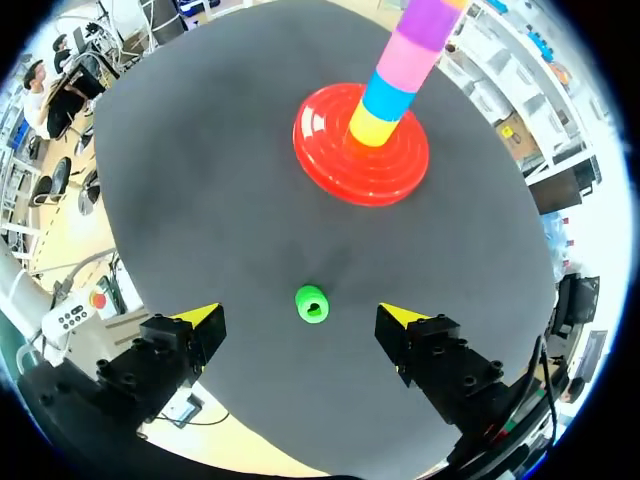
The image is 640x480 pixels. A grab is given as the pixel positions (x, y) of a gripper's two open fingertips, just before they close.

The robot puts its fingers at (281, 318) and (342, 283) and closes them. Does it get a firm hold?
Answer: Yes

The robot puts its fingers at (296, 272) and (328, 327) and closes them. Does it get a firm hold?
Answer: Yes

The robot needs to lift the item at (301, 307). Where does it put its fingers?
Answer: [[287, 308], [334, 293]]

